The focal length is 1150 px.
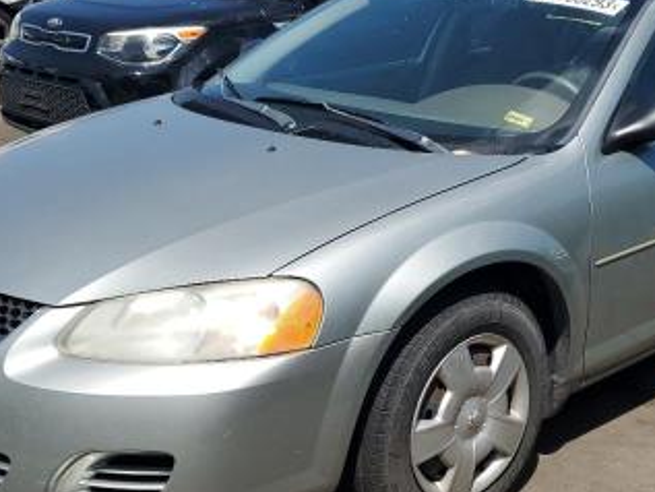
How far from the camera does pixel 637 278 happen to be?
3.66 meters

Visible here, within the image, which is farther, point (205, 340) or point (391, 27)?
point (391, 27)

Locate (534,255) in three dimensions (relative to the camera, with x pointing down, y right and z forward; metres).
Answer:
(0.03, 0.59, 3.26)

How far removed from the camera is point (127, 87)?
7.09 metres

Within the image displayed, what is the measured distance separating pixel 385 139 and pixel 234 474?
1218 mm

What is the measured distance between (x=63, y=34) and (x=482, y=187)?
4.85 meters

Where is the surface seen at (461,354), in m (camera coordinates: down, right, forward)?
(0.30, 0.37, 3.14)

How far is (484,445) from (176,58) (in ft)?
14.9

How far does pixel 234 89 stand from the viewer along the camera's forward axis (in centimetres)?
426

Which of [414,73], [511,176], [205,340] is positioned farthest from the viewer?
[414,73]

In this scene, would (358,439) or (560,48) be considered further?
(560,48)

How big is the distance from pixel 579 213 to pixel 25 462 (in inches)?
67.1

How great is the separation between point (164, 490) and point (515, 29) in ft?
6.73

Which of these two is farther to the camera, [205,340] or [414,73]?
[414,73]

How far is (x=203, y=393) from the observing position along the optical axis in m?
2.72

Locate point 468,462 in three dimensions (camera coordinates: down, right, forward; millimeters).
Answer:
(614, 399, 3237)

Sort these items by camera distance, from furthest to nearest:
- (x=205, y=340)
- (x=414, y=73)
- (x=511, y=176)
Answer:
(x=414, y=73), (x=511, y=176), (x=205, y=340)

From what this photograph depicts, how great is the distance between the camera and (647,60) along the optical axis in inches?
147

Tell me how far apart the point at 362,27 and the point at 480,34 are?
0.52m

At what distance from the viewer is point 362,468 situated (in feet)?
9.92

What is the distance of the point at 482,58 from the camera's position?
12.8 feet

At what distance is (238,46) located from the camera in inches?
297

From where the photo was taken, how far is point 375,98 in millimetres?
3892
